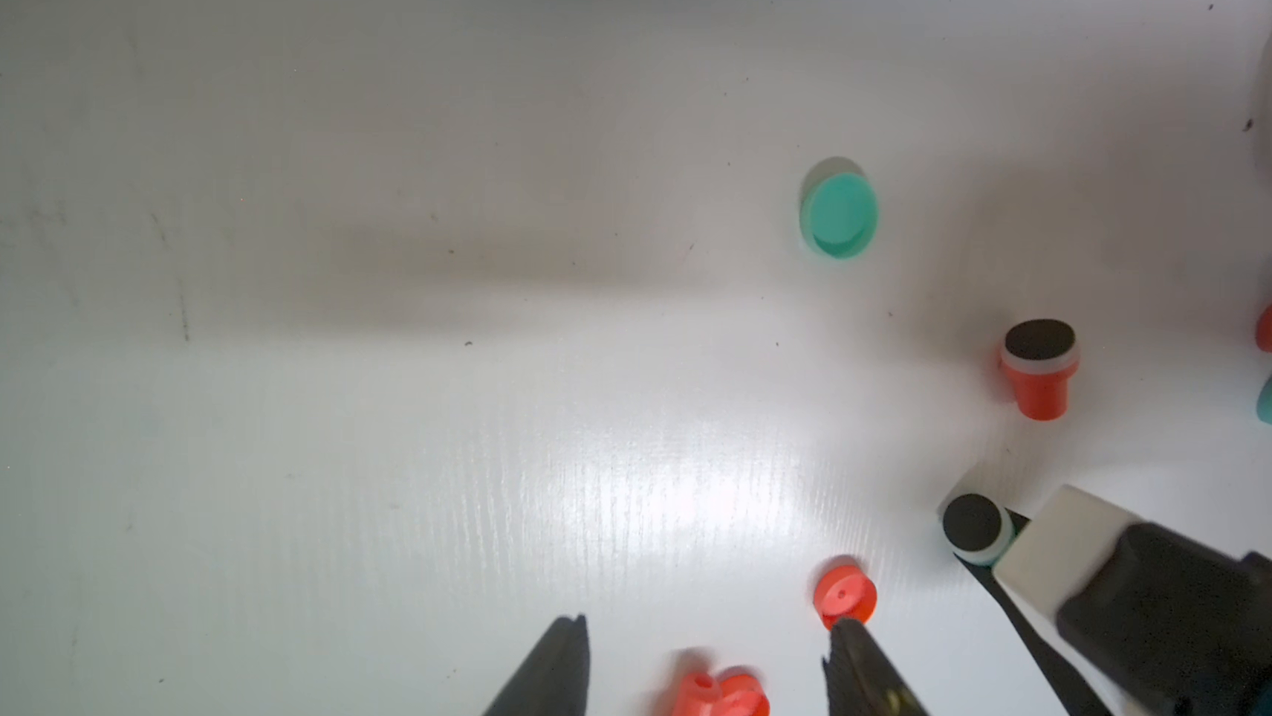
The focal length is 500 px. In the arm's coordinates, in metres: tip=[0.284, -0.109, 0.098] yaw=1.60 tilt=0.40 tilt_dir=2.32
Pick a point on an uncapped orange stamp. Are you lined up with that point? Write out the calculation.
Uncapped orange stamp: at (1036, 373)
Where the gripper would land: (634, 464)
Offset right in the picture ≈ 0.151 m
Offset up in the picture ≈ 0.026 m
Picture right, in the arm's axes = (cos(yaw), sin(yaw)) = (cos(1.60), sin(1.60)) = (-0.029, 1.000)
Picture up, in the arm's axes = (-sin(yaw), cos(yaw)) = (-1.000, -0.029)
Move = offset right · picture right + offset up · picture up = 0.151 · (-0.029, 1.000) + 0.026 · (-1.000, -0.029) = (-0.030, 0.150) m
Goal = tip + move = (0.284, -0.109) + (-0.030, 0.150) = (0.254, 0.041) m
Distance to move = √((-0.030)² + 0.150²) = 0.153 m
Lined up (within 0.02 m)? 0.153 ≥ 0.02, so no
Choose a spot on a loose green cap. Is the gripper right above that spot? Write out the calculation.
Loose green cap: at (838, 217)
Where the gripper would land: (634, 464)
Offset right in the picture ≈ 0.071 m
Offset up in the picture ≈ 0.079 m
Picture right, in the arm's axes = (cos(yaw), sin(yaw)) = (cos(1.60), sin(1.60)) = (-0.029, 1.000)
Picture up, in the arm's axes = (-sin(yaw), cos(yaw)) = (-1.000, -0.029)
Move = offset right · picture right + offset up · picture up = 0.071 · (-0.029, 1.000) + 0.079 · (-1.000, -0.029) = (-0.081, 0.069) m
Goal = tip + move = (0.284, -0.109) + (-0.081, 0.069) = (0.203, -0.040) m
Distance to move = √((-0.081)² + 0.069²) = 0.106 m
Lined up (within 0.02 m)? 0.106 ≥ 0.02, so no
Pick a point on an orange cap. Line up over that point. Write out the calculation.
Orange cap: at (745, 706)
Where the gripper would land: (634, 464)
Offset right in the picture ≈ 0.043 m
Offset up in the picture ≈ -0.106 m
Picture right, in the arm's axes = (cos(yaw), sin(yaw)) = (cos(1.60), sin(1.60)) = (-0.029, 1.000)
Picture up, in the arm's axes = (-sin(yaw), cos(yaw)) = (-1.000, -0.029)
Move = offset right · picture right + offset up · picture up = 0.043 · (-0.029, 1.000) + (-0.106) · (-1.000, -0.029) = (0.105, 0.046) m
Goal = tip + move = (0.284, -0.109) + (0.105, 0.046) = (0.389, -0.063) m
Distance to move = √(0.105² + 0.046²) = 0.115 m
Already lined up (within 0.02 m)? 0.115 ≥ 0.02, so no
